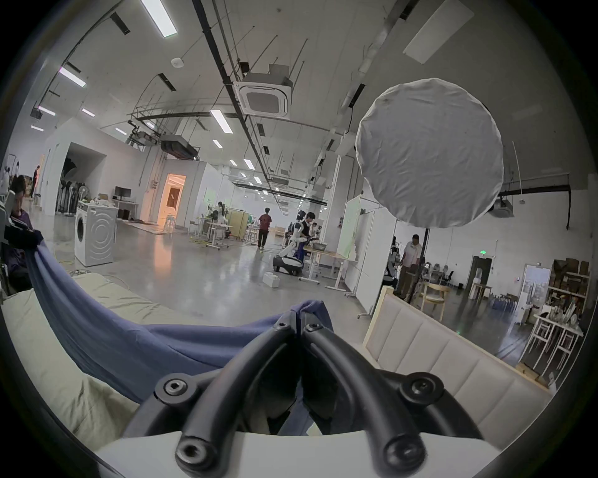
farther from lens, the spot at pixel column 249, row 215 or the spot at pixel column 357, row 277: The spot at pixel column 249, row 215
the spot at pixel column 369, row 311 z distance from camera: 239 cm
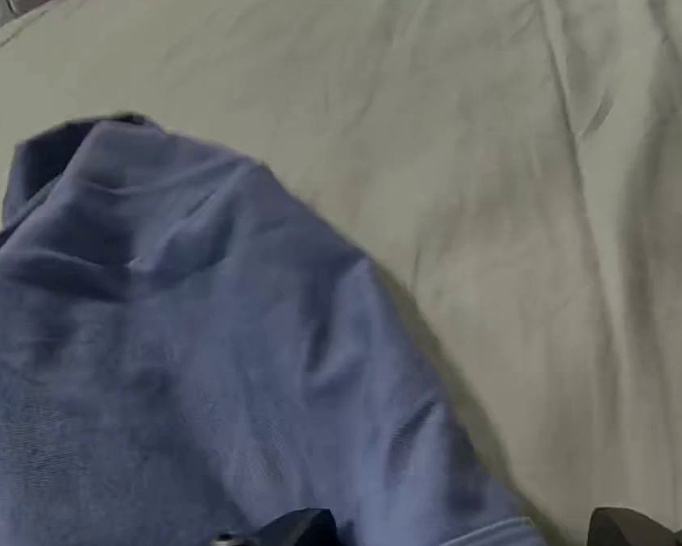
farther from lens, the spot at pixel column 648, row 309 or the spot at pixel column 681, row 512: The spot at pixel column 648, row 309
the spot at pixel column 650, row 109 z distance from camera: 18 cm
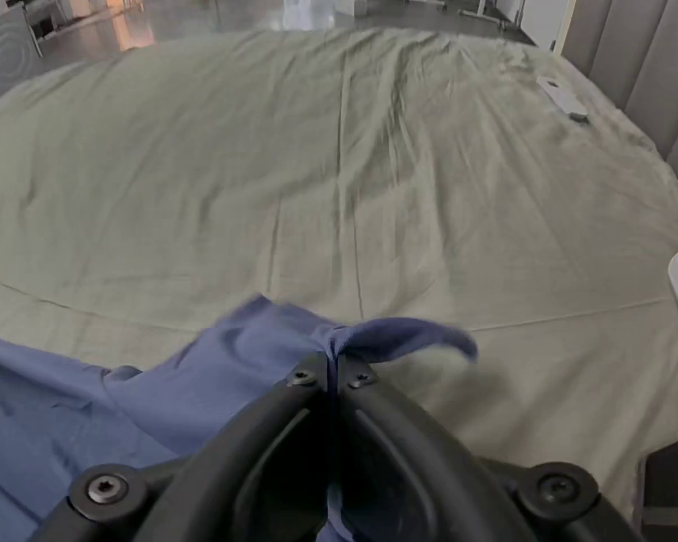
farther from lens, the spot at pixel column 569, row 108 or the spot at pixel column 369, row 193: The spot at pixel column 569, row 108
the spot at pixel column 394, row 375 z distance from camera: 23 cm
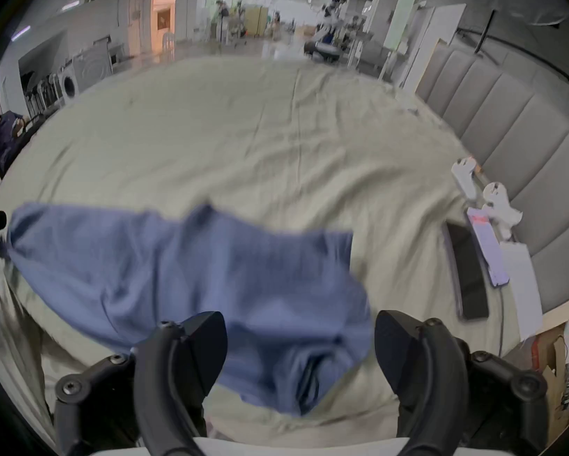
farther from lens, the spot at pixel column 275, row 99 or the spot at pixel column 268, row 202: The spot at pixel column 275, row 99
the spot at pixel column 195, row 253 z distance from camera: 19 cm
